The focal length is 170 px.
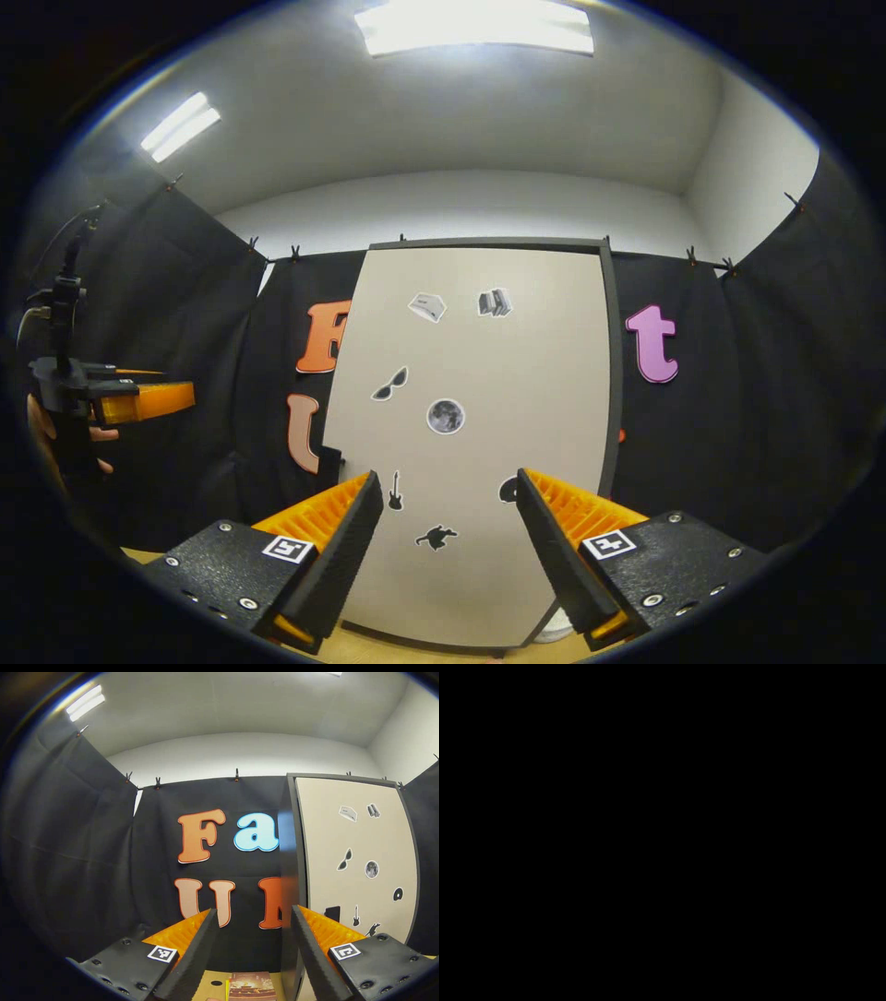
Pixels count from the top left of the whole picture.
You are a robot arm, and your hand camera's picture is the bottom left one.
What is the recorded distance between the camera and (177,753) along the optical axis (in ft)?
6.193

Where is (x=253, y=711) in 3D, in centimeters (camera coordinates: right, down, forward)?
(27.9, -161.3, 136.1)

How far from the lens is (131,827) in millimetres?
973

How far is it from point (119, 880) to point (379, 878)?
108.9cm

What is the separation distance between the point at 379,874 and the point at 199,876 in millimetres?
749

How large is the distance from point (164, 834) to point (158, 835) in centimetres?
4.7

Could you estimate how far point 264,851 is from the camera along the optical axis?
30.76 inches

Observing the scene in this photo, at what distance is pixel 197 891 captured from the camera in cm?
79.7

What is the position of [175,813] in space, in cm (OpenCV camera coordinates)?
(-27.7, -16.0, 100.6)

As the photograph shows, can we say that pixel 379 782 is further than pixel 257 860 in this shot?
No

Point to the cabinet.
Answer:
(291, 863)

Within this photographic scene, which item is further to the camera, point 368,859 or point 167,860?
point 167,860

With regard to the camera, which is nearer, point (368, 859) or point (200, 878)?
point (368, 859)

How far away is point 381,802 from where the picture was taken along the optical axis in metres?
0.285

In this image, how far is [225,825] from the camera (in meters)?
0.895

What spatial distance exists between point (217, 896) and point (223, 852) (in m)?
0.247

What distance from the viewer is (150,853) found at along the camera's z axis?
925 mm

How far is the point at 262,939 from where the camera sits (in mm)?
647

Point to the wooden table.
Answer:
(212, 983)
